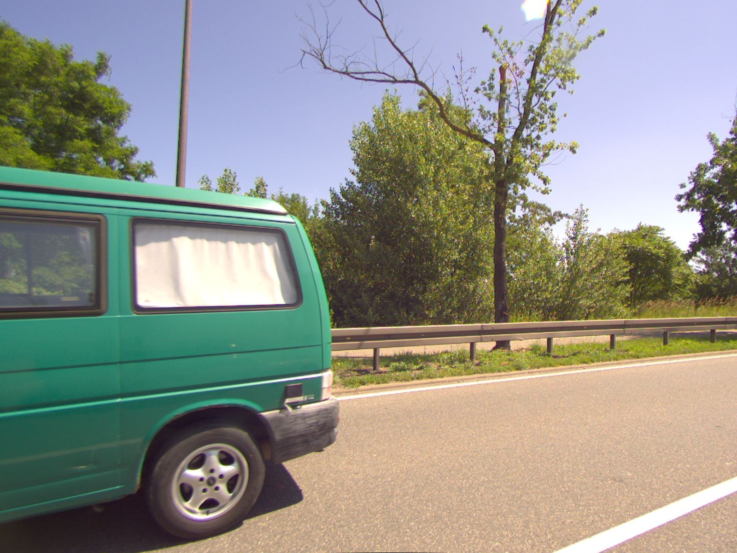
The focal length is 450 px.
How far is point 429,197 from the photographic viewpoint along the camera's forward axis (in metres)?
12.3

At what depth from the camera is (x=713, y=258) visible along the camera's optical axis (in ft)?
107

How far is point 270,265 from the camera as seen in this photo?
9.69 ft

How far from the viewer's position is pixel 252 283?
289cm

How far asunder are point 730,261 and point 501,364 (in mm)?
33970

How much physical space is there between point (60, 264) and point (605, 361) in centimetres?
861

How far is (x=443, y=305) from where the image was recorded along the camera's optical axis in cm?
1374

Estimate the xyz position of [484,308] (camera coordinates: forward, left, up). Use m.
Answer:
(15.00, -3.90, -1.03)

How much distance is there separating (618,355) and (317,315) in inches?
318

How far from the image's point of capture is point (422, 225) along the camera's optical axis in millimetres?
13594

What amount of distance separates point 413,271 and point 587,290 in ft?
28.9

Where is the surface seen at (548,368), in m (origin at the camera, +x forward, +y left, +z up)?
(7.66, -3.12, -1.53)

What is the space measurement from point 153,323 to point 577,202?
18453mm

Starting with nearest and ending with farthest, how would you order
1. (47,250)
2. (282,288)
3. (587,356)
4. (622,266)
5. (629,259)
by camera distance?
1. (47,250)
2. (282,288)
3. (587,356)
4. (622,266)
5. (629,259)

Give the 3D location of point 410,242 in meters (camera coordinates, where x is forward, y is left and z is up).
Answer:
(13.41, -1.27, 0.96)

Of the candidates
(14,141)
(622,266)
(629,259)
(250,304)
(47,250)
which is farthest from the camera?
(629,259)

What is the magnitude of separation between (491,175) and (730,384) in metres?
5.13

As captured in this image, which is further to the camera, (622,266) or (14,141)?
(622,266)

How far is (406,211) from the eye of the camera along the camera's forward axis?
12701mm

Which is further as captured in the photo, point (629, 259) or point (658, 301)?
point (629, 259)

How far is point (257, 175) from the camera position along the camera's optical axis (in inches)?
563

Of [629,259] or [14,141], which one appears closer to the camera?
[14,141]

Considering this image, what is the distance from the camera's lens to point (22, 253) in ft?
7.65
